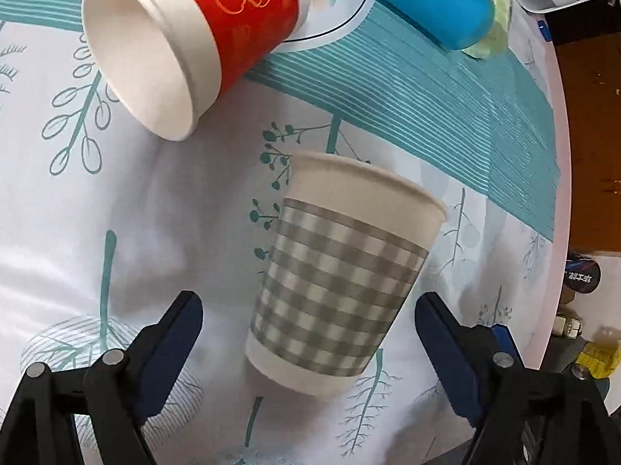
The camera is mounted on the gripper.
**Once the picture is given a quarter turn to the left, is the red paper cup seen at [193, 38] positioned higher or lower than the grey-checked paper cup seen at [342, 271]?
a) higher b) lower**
b

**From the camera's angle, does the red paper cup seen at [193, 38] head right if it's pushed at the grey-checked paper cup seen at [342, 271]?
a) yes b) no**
a

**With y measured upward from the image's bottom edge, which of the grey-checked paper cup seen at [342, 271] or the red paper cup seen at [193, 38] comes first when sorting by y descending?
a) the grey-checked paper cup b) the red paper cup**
b

